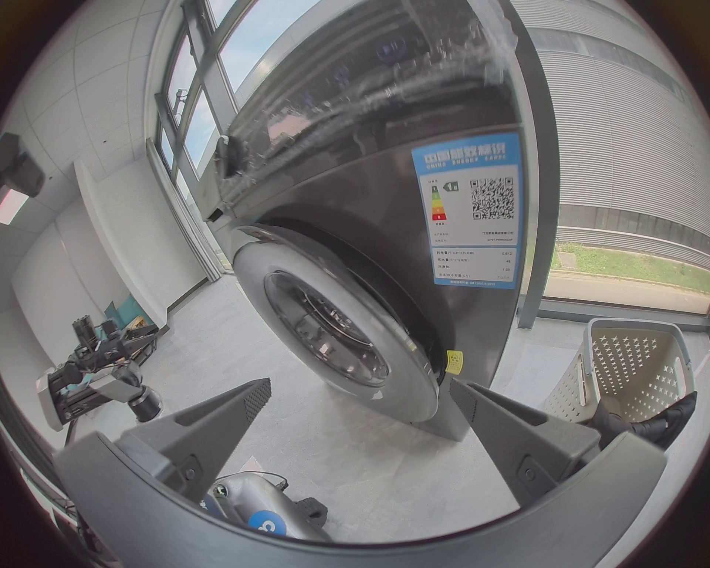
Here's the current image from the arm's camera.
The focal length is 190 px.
Q1. If I'm looking through this camera, how far away is the spot at (469, 268)? No need to be exact.
A1. 13 centimeters

Q2. How much further away from here is the spot at (347, 401) than the spot at (280, 139)? No need to be exact.
A2. 54 centimeters

Q3. Estimate the distance that separates the spot at (273, 186) and the spot at (431, 396). No need to be exact.
A3. 29 centimeters

Q4. What is the direct line distance between the spot at (280, 139) and the spot at (337, 217)? No need to be exact.
A4. 9 centimeters

Q5. please estimate depth for the spot at (431, 396)
No need to be exact.
A5. 19 centimeters

Q6. The spot at (337, 217) — depth? No need to be exact.
A6. 17 centimeters

